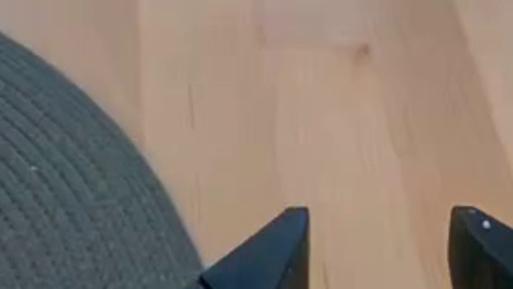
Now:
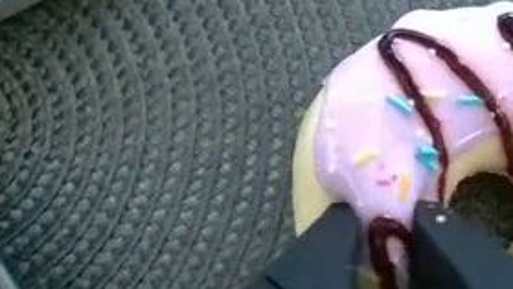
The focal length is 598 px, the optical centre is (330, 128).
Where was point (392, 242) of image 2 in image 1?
out of view
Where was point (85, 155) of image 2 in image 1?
out of view
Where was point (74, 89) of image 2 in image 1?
out of view
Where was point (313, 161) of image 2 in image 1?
out of view
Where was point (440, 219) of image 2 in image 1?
on the gripper
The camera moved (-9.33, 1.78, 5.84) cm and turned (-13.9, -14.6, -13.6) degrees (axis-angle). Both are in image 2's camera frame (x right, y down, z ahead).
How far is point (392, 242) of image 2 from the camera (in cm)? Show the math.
Match in image 1: out of view, so can't triangulate
Depth ≈ 9.9 cm
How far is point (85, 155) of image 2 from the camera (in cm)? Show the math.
Match in image 1: out of view, so can't triangulate
Depth ≈ 13.1 cm
